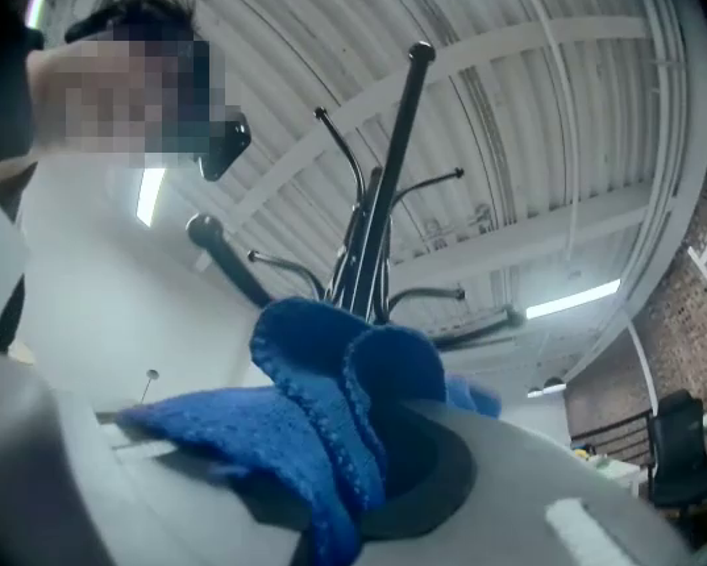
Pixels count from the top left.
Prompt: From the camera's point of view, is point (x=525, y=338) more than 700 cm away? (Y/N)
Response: N

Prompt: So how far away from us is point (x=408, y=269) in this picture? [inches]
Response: approx. 86 in

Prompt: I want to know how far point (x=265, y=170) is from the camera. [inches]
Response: approx. 64 in

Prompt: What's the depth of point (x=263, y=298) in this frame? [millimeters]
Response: approx. 121 mm

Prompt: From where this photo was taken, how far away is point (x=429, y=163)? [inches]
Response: approx. 55 in

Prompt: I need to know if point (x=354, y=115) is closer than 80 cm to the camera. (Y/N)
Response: N

